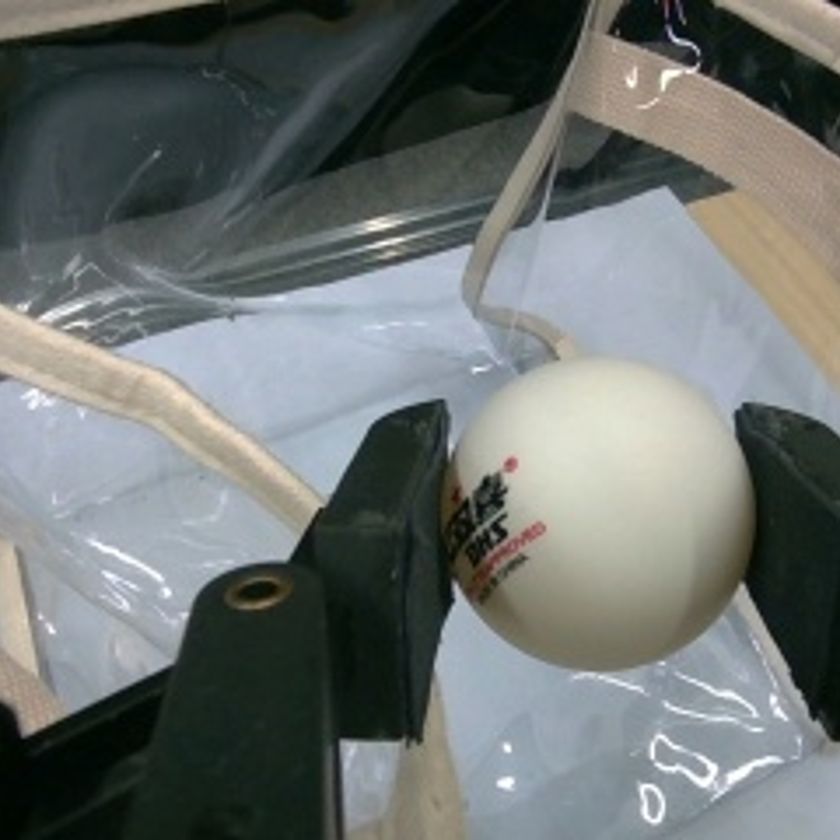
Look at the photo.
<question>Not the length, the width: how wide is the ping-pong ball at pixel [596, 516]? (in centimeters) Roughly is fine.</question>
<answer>about 4 cm</answer>
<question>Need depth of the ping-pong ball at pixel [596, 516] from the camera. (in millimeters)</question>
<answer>about 83 mm</answer>
